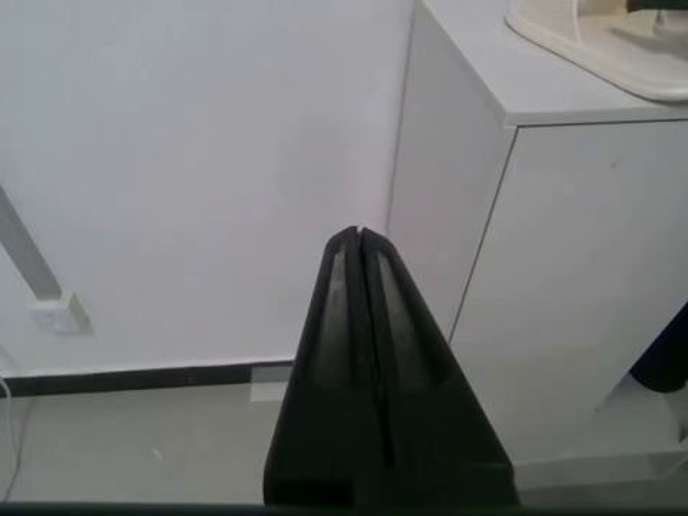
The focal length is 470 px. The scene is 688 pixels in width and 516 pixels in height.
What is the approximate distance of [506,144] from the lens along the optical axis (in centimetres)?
36.6

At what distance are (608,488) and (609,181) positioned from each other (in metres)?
0.855

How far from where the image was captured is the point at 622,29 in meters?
0.440

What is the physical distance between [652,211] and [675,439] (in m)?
0.686

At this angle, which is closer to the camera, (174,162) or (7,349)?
(174,162)

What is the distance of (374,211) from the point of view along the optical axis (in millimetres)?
778

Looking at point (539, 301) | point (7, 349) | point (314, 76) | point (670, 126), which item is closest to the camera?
point (670, 126)

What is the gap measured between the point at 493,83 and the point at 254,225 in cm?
48.0

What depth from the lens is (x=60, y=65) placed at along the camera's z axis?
56.6 cm

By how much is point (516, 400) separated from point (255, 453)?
54.6cm

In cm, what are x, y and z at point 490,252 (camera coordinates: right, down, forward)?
(13.6, -0.5, 44.5)

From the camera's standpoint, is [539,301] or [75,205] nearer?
[539,301]

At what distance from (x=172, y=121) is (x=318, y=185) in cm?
23.3

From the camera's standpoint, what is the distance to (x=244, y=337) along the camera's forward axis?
0.956 m

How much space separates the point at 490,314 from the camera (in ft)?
1.695

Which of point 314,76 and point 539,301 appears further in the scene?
point 314,76

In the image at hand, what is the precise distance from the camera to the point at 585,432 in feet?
2.985

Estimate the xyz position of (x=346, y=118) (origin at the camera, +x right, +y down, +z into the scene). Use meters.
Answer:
(0.000, -0.198, 0.665)

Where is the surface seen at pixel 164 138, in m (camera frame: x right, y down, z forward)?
(-0.257, -0.170, 0.647)

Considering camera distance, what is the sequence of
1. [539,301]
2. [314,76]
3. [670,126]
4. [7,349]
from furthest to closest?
[7,349] → [314,76] → [539,301] → [670,126]

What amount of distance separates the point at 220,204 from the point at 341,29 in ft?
1.035

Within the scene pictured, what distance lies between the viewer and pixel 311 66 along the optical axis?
619 mm

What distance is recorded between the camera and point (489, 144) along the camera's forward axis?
1.264 feet
